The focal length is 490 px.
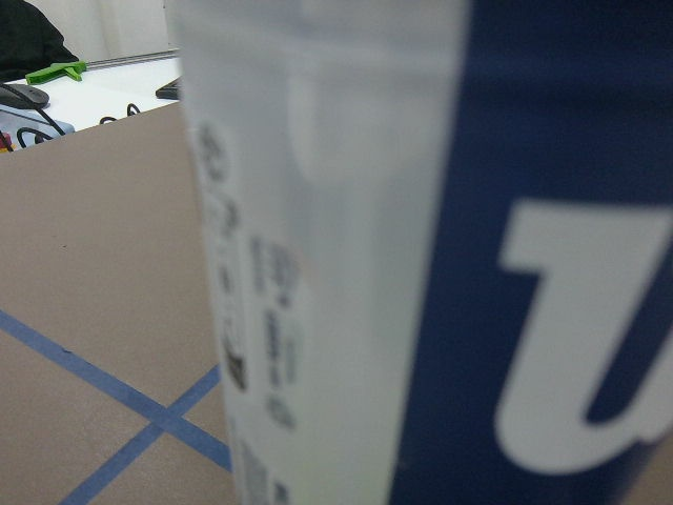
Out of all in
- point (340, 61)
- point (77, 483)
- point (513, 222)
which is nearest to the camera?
point (513, 222)

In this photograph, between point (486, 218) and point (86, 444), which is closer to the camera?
point (486, 218)

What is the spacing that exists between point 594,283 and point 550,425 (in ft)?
0.105

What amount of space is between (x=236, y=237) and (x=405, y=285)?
0.216 ft

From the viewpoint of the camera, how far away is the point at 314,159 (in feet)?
0.374

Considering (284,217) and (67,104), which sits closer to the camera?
(284,217)

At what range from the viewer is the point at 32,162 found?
0.501 m

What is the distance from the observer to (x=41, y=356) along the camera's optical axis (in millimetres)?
279

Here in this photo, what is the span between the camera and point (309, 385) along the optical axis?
13.2cm

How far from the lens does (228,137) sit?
135 millimetres

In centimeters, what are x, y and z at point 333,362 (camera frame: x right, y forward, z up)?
(-0.1, 12.4, -2.7)

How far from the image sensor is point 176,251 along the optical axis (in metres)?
0.375

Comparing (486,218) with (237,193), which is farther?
(237,193)

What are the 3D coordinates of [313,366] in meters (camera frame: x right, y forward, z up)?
(-0.006, 0.128, -0.029)

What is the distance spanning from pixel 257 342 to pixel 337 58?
0.265ft

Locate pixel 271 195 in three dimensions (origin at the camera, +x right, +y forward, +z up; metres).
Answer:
(-0.017, 0.124, 0.015)

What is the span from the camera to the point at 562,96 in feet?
0.223

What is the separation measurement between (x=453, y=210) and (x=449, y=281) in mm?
12

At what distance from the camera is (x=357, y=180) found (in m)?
0.109

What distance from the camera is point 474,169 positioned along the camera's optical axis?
0.076 metres

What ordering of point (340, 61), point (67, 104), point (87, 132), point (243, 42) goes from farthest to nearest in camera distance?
point (67, 104) > point (87, 132) > point (243, 42) > point (340, 61)

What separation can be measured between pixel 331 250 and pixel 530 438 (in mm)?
57

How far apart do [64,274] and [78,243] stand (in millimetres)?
42
